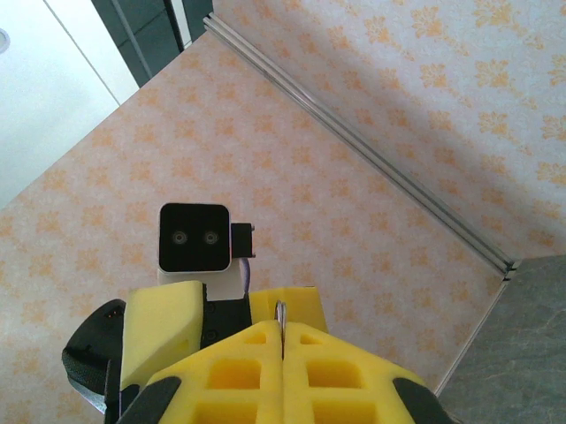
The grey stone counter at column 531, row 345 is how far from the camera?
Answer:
56.3 centimetres.
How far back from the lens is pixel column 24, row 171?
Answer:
218.4 centimetres.
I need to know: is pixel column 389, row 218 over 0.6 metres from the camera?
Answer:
Yes.
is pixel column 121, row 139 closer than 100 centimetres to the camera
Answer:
Yes.
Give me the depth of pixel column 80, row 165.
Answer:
78.7 centimetres.
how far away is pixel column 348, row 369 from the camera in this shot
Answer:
7.1 centimetres.
